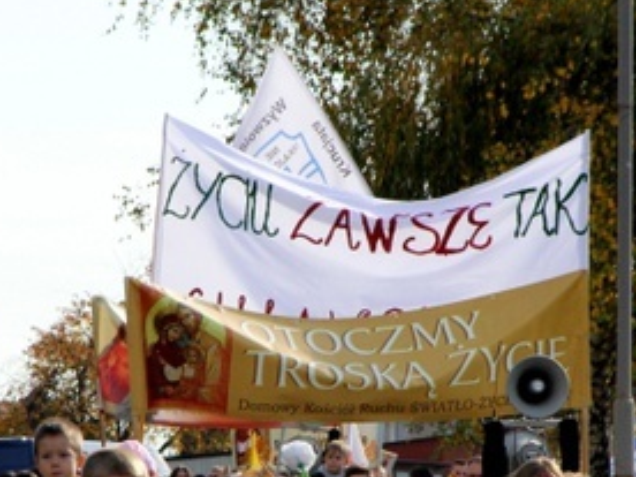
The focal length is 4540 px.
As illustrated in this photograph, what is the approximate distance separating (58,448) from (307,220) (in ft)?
20.5

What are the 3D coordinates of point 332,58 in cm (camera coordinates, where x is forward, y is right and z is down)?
(5294, 17, -210)

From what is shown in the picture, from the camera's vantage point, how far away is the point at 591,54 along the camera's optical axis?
4622 centimetres

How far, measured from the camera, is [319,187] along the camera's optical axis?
2695cm

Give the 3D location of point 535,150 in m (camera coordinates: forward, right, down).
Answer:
(47.03, 2.25, -0.91)

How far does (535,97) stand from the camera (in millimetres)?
47016

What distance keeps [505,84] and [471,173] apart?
1.01 m

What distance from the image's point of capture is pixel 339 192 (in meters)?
27.1

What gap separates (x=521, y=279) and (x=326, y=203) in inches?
52.5

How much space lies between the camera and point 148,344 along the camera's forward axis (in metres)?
24.9

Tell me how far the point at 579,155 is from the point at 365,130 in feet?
73.0

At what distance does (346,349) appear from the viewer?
2536 centimetres

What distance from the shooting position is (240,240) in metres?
27.1

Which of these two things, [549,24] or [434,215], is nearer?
[434,215]

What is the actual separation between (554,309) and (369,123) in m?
23.6

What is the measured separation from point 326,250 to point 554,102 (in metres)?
19.8

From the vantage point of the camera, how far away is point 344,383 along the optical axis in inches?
990

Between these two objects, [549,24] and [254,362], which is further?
[549,24]

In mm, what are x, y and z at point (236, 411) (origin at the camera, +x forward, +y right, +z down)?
(25029, -452, 954)

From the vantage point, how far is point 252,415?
24909 millimetres
